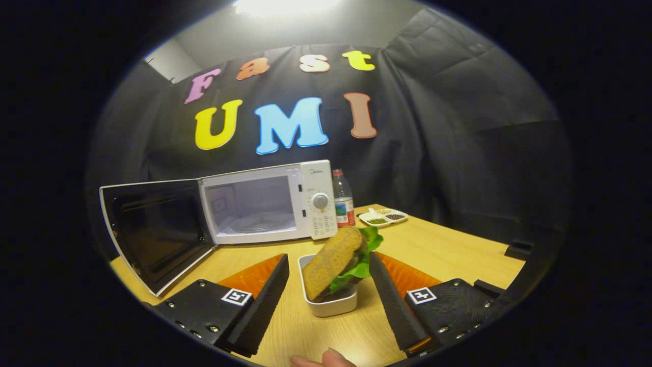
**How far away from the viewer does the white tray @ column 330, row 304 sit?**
0.156 m

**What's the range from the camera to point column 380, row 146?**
0.802 m

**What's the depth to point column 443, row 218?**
0.686 m

